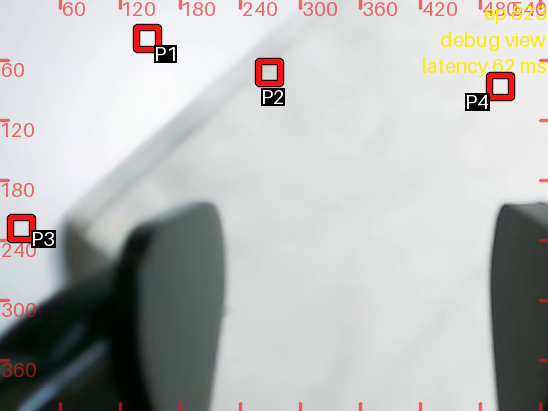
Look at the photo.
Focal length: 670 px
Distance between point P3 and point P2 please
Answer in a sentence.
The estimated distance from point P2 to point P3 is 98 mm.
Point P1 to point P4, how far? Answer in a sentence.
The distance separating point P1 and point P4 is roughly 163 mm.
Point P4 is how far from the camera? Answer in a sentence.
Point P4 is at a depth of 300 mm.
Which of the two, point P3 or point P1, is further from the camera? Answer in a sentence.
Between point P3 and point P1, the more distant from the lens is point P1.
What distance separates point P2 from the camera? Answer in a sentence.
Point P2 is at a depth of 238 mm.
